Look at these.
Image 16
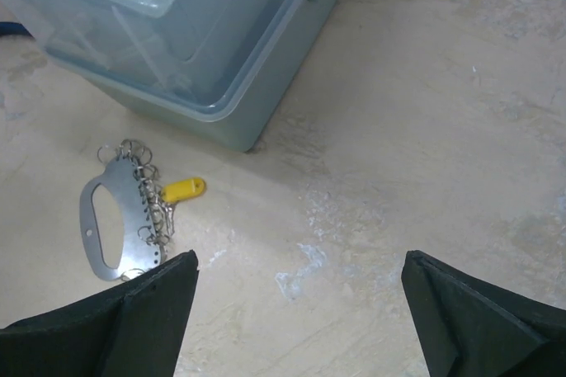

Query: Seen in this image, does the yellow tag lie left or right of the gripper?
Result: Left.
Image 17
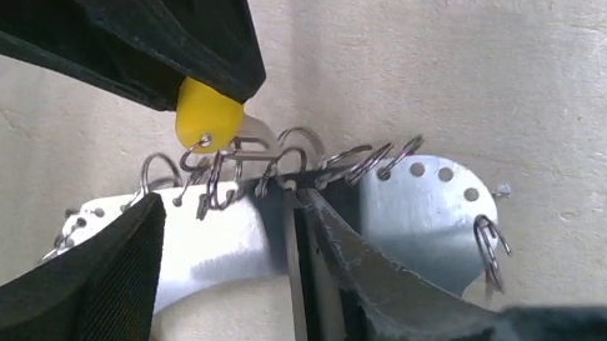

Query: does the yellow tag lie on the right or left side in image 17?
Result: Left.
